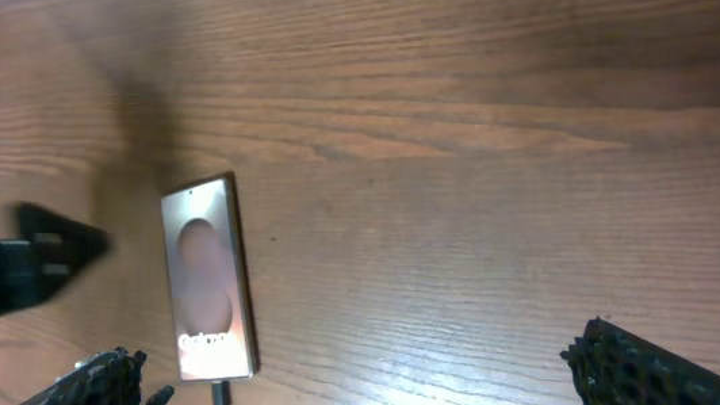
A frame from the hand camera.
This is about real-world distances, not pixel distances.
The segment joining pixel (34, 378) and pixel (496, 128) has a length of 51.1 centimetres.
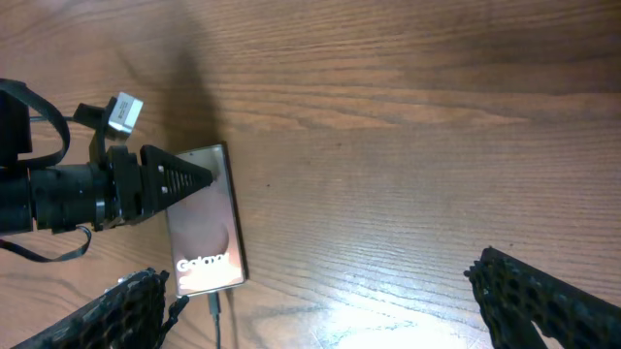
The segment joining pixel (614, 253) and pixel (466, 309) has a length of 22.4 centimetres.
